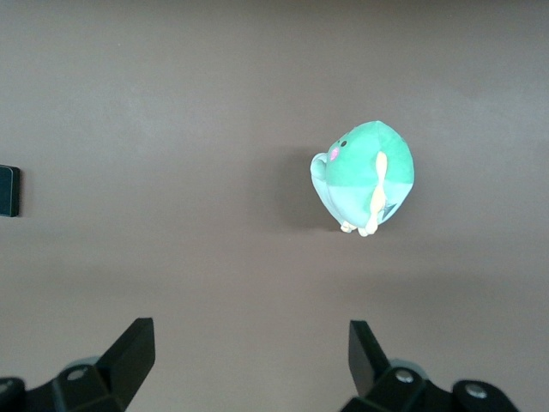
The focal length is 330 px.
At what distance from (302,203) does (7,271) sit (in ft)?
1.755

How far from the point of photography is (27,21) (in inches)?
20.81

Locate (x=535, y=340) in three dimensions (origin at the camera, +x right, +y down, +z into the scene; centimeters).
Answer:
(45.1, 23.1, 57.3)

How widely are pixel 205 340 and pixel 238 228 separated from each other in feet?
0.697

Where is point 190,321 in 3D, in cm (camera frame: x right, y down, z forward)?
(-15.2, 20.2, 58.6)

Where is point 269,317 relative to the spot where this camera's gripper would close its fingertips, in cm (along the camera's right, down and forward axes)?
(-0.1, 13.3, 41.8)

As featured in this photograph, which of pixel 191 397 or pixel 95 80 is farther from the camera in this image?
pixel 191 397

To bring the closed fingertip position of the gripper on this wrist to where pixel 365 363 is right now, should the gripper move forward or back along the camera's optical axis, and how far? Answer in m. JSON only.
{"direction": "back", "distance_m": 0.046}

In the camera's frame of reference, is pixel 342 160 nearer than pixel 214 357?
Yes

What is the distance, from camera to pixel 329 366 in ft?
1.936

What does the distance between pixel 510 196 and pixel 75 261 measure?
2.456ft

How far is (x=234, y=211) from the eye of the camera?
0.560 metres

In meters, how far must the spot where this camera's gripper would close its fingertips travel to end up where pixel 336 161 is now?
0.268

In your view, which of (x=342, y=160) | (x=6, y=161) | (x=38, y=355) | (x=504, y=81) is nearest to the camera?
(x=342, y=160)

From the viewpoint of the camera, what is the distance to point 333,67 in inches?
20.70

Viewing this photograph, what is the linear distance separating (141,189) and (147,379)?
349mm

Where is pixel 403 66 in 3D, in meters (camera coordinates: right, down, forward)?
(0.201, -0.223, 0.523)

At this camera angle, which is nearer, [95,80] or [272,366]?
[95,80]

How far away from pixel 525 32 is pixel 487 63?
7.0cm

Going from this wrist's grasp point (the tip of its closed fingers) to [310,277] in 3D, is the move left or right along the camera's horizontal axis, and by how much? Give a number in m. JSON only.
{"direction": "right", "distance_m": 0.070}

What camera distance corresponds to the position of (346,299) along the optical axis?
574 mm

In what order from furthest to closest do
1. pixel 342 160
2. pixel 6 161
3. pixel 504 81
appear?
1. pixel 6 161
2. pixel 504 81
3. pixel 342 160

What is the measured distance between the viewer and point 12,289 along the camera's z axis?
0.587 metres

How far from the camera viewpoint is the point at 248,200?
557 millimetres

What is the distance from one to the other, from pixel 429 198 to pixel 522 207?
0.156 m

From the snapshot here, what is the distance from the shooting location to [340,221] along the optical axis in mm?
519

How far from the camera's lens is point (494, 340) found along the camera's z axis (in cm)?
57.5
